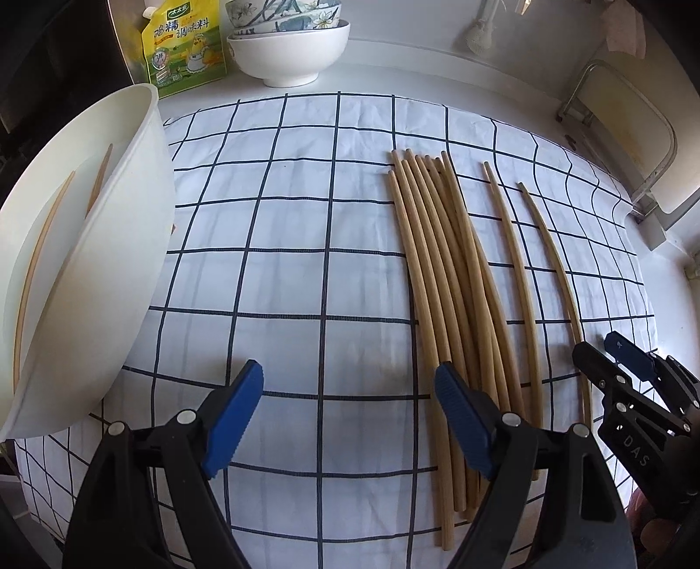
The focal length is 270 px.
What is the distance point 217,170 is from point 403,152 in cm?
14.5

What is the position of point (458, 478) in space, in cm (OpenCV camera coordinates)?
(5.6, 9.4, 10.4)

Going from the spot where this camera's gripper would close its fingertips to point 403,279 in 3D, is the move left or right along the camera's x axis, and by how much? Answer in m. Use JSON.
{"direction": "right", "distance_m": 0.030}

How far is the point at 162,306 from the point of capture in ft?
0.429

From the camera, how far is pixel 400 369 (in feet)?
0.417

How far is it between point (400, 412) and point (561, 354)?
11.9 centimetres

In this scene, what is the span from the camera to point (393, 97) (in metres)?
0.185

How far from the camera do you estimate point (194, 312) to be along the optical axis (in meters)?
0.131

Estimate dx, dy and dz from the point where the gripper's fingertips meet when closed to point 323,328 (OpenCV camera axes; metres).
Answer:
(-0.013, -0.017, 0.002)

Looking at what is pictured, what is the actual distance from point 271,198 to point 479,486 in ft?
0.686

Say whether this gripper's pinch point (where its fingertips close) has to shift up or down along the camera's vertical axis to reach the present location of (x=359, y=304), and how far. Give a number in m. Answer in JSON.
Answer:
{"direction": "up", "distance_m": 0.029}

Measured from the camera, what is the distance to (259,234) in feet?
0.496

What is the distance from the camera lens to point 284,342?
128 millimetres

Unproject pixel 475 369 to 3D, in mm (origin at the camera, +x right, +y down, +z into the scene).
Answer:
(65, 39, 124)

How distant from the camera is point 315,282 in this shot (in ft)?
0.463

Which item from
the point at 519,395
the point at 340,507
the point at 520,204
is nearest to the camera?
the point at 340,507

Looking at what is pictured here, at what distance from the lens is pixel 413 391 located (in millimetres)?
124

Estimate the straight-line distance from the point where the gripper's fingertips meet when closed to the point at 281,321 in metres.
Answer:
0.040

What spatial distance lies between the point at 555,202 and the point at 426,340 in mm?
200

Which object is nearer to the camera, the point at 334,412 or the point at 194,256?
the point at 334,412

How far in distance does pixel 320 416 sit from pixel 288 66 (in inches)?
11.73

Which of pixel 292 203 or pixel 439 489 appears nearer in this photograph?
pixel 439 489

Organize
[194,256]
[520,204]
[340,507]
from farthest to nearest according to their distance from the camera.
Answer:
1. [520,204]
2. [194,256]
3. [340,507]

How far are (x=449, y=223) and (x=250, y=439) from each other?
0.549 ft

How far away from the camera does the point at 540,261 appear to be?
0.525 ft

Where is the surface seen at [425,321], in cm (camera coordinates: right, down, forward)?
(3.9, 1.4, 13.3)

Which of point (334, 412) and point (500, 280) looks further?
point (500, 280)
